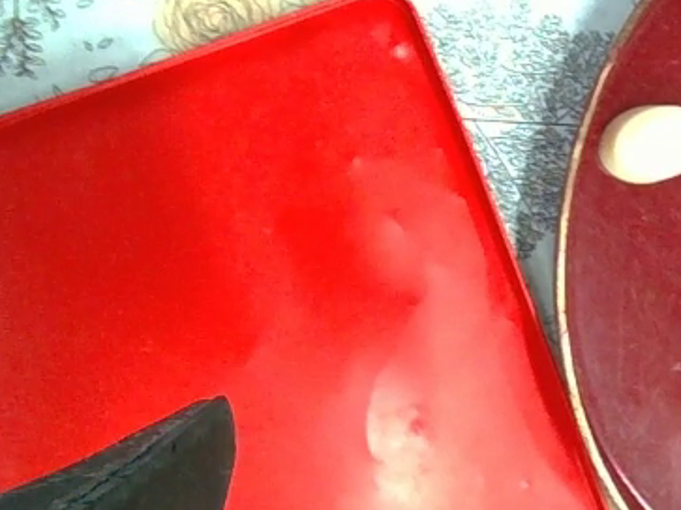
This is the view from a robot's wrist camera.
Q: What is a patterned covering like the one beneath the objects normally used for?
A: It is normally used to protect or decorate a surface such as a table.
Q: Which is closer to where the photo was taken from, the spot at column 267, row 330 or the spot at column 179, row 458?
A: The spot at column 179, row 458.
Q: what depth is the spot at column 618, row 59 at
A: 0.258 meters.
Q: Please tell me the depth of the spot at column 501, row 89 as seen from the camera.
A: 0.280 meters.
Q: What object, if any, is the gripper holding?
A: The gripper does not appear to be holding any object.
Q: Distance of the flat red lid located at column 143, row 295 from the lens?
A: 0.273 meters.
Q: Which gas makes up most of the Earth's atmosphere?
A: Nitrogen.
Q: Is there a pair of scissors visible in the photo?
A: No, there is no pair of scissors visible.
